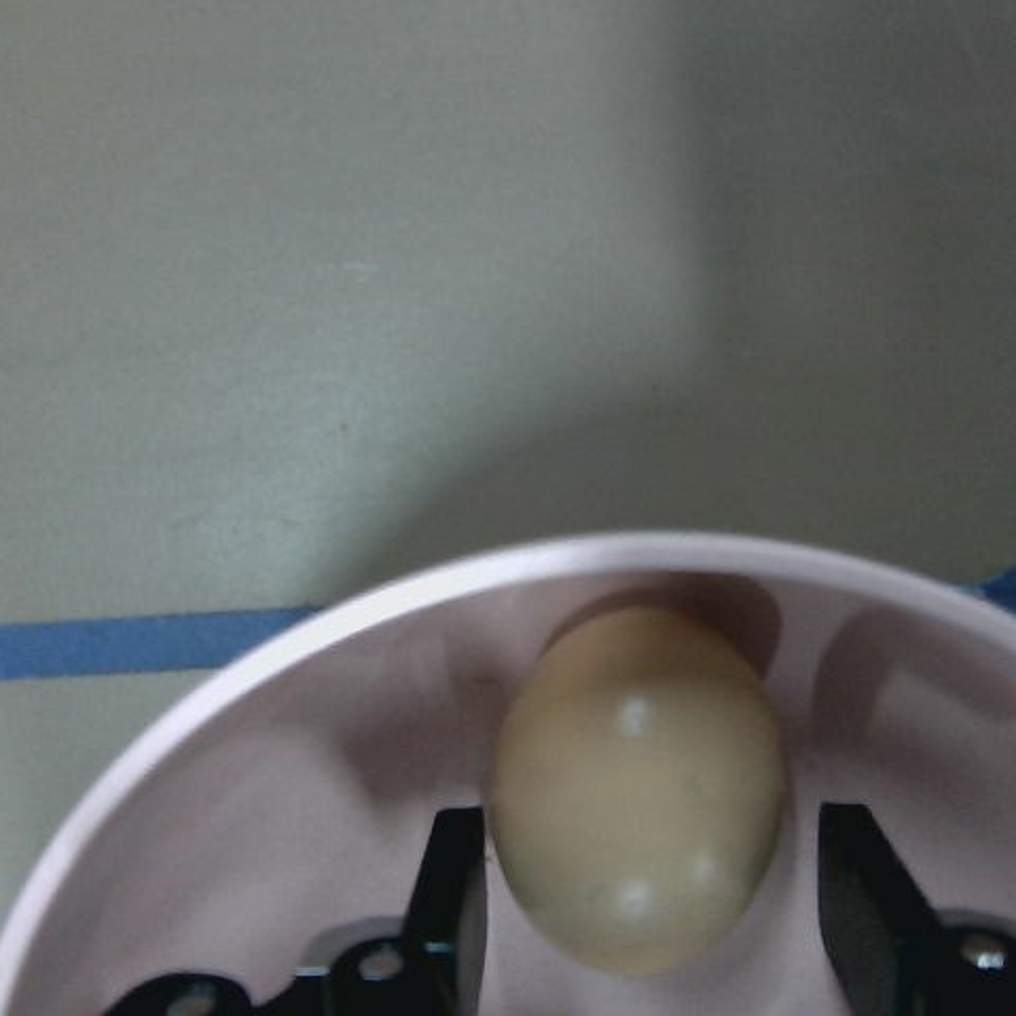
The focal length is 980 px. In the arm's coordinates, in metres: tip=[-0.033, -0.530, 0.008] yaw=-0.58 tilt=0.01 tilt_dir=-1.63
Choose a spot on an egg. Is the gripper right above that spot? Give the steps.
Egg: at (636, 794)
Where the gripper would land: (649, 863)
Error right in the picture: about -0.003 m
Error up in the picture: about 0.021 m
Picture right, in the arm's axes = (cos(yaw), sin(yaw)) = (cos(-0.58), sin(-0.58)) = (0.836, -0.548)
Picture up, in the arm's axes = (-sin(yaw), cos(yaw)) = (0.548, 0.836)
Move = error right * picture right + error up * picture up = -0.003 * (0.836, -0.548) + 0.021 * (0.548, 0.836) = (0.009, 0.019) m
New position = tip + move = (-0.033, -0.530) + (0.009, 0.019) = (-0.024, -0.511) m
Distance to move = sqrt(0.009^2 + 0.019^2) = 0.021 m
Lined up (within 0.02 m)? 0.021 >= 0.02, so no
